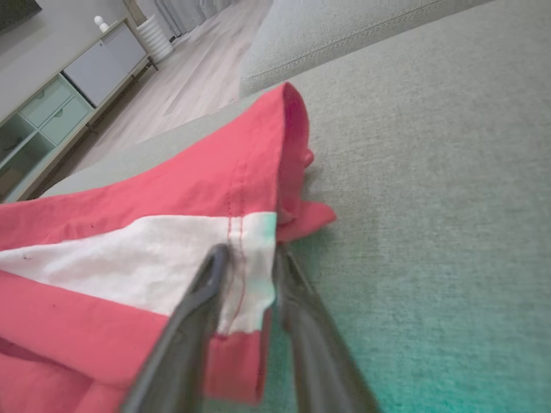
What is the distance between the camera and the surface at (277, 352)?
4 inches
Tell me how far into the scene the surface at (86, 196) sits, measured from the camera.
8 inches
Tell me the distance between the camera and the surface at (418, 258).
4 inches
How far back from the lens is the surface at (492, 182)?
5 inches
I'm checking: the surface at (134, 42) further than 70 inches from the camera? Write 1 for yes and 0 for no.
1
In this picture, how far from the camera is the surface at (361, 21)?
16 inches
